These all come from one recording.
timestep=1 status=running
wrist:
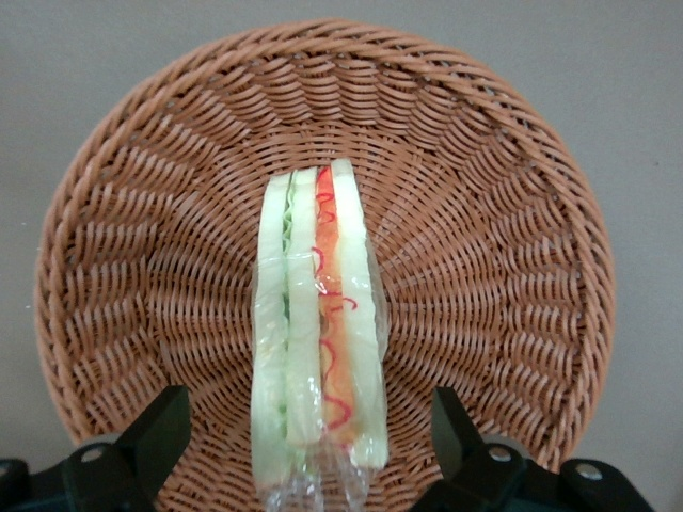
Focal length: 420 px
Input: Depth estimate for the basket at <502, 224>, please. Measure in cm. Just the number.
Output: 23.6
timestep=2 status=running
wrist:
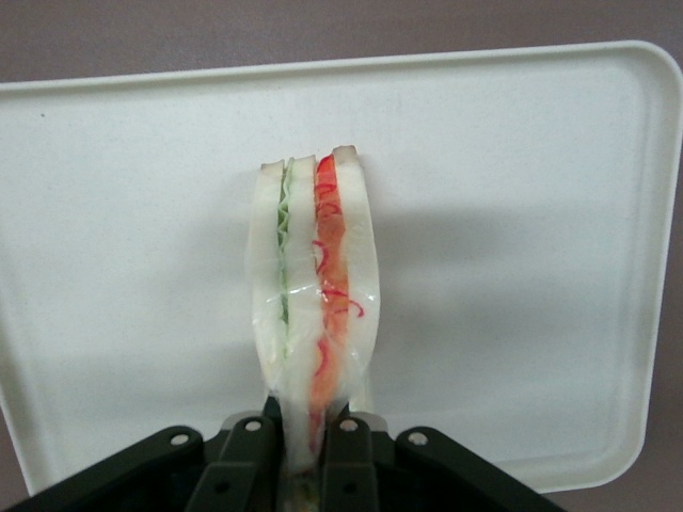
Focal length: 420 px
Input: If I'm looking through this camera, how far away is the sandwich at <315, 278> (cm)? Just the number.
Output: 14.1
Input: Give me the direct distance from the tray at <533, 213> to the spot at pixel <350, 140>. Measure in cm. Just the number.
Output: 11.0
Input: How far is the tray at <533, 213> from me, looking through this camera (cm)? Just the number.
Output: 23.2
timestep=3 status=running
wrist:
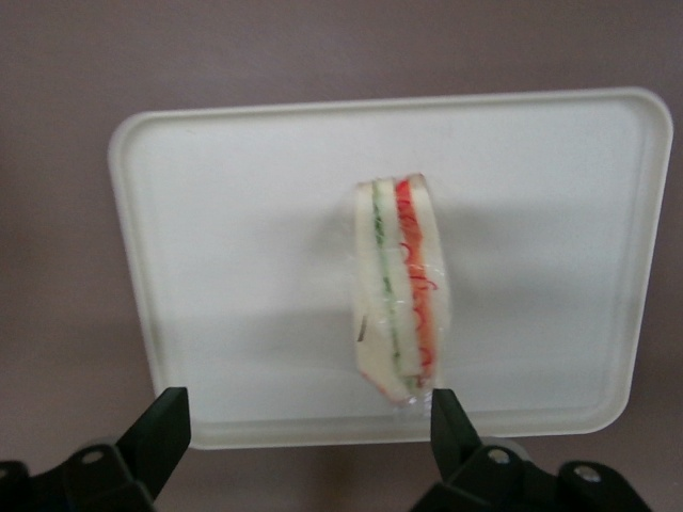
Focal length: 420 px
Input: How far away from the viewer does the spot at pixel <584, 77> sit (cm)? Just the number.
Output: 27.6
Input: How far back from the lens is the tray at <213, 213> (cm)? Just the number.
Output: 30.1
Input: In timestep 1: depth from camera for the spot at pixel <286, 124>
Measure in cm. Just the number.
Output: 23.6
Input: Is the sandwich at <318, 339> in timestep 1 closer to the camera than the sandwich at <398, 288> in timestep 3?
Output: Yes.
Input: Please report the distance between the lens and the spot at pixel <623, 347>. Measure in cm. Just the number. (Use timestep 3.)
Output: 32.9
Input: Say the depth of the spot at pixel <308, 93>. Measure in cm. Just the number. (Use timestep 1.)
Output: 21.7
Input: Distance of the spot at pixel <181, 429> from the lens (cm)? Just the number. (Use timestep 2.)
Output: 11.4
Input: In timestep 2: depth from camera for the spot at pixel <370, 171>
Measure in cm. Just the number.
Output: 22.2
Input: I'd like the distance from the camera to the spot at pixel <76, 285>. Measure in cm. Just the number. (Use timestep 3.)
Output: 31.9
